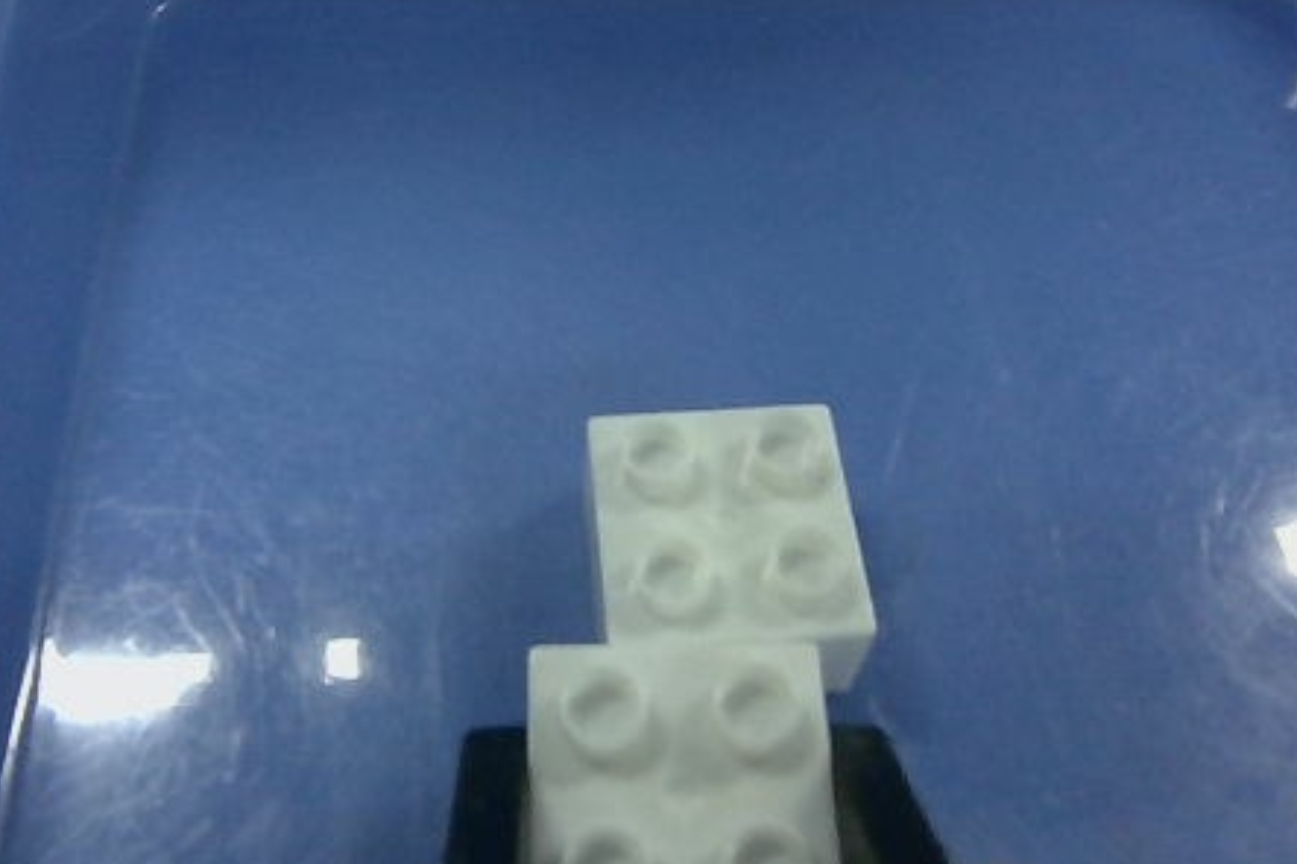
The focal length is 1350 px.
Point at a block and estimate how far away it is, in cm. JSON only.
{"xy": [727, 540], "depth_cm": 16.6}
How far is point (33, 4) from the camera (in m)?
0.21
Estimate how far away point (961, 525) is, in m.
0.19
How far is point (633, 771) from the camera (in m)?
0.14
